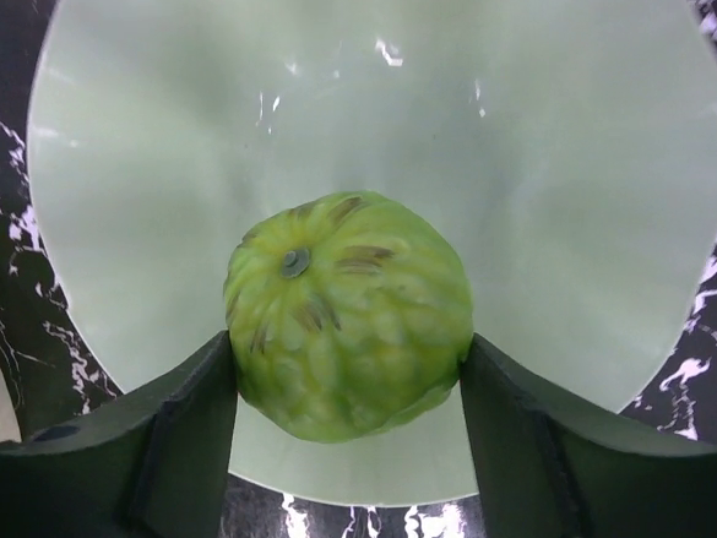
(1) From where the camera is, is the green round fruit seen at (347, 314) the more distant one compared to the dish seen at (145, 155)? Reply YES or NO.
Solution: NO
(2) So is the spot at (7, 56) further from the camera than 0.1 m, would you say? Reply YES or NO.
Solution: YES
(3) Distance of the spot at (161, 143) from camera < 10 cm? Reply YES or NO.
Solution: NO
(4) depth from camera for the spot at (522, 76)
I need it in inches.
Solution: 6.8
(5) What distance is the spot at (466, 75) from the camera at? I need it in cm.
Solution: 18.3
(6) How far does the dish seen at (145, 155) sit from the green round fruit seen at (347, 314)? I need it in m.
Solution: 0.118
